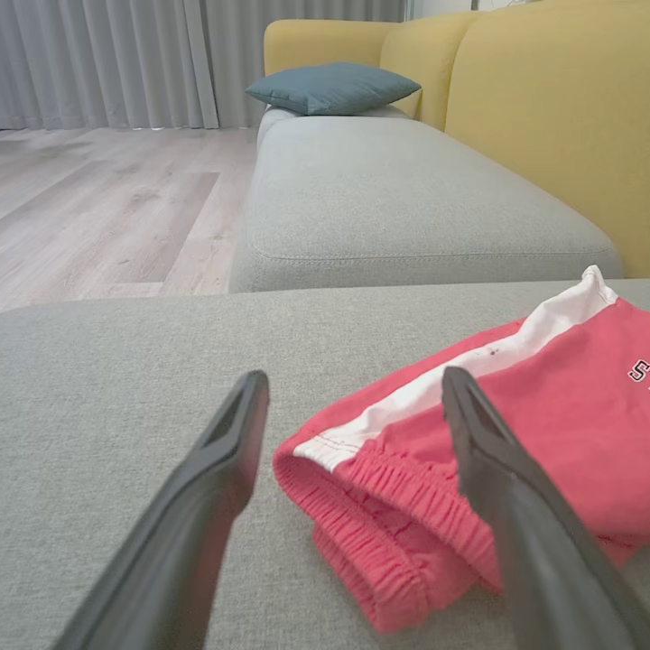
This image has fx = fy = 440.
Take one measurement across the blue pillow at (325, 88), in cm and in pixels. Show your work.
Physical span ≈ 64.7 cm
Edges: (247, 88), (419, 88)
Span in the image = 419 − 247 = 172 px
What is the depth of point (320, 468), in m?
0.179
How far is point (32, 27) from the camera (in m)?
2.848
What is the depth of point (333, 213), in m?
0.625
